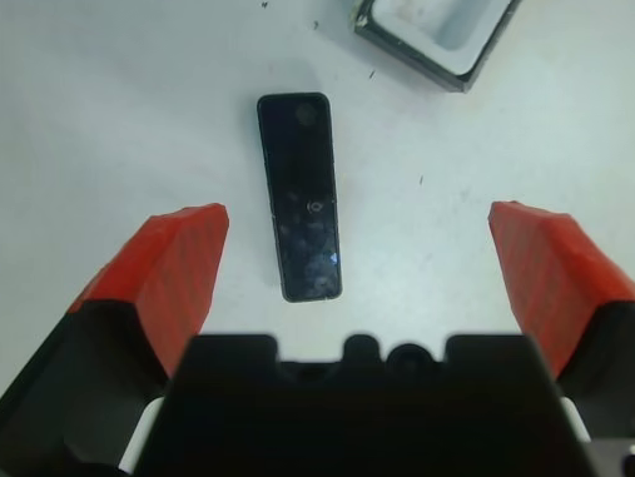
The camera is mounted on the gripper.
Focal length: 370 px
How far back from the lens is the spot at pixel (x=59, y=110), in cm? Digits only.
16.0
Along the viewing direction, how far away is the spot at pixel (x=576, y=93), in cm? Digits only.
15.6
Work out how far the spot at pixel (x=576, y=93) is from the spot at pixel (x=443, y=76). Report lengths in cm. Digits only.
7.0
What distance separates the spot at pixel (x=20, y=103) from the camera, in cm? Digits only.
15.9
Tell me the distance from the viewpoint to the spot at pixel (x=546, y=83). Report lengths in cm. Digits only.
15.5
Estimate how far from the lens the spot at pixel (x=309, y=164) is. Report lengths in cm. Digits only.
15.6
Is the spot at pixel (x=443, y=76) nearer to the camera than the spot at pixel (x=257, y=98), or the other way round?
spot at pixel (x=443, y=76)
